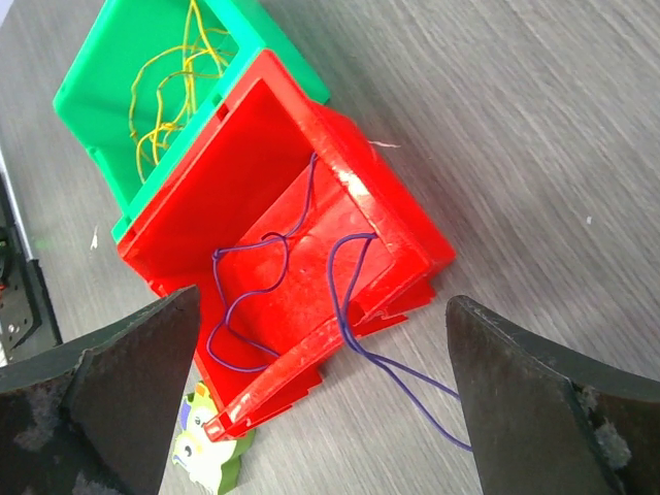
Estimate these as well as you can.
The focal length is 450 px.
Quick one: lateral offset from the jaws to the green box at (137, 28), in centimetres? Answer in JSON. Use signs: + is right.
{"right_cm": -11.4}
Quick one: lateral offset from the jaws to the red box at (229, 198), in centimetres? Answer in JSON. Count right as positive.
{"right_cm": -5.6}
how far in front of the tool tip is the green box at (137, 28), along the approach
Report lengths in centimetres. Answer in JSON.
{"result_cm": 19.1}
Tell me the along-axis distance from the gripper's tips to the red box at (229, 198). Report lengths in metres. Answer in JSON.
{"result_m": 0.104}
